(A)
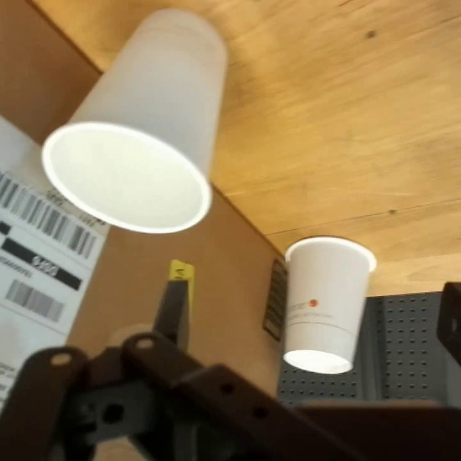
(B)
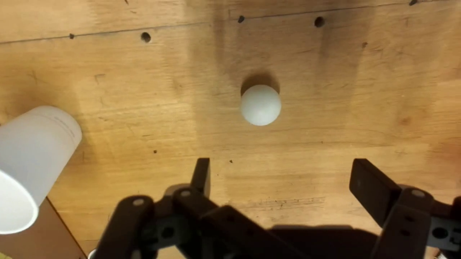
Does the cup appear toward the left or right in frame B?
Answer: Left
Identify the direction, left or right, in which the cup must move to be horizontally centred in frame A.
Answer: Right
